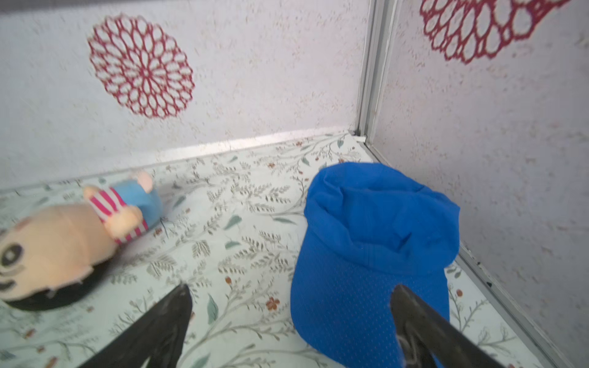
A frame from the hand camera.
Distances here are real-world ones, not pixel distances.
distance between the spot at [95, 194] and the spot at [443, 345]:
38.8 centimeters.
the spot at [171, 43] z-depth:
39.0 centimeters.
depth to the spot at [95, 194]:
28.3 centimeters.
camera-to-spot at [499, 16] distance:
23.1 centimeters.
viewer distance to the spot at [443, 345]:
6.5 centimeters.
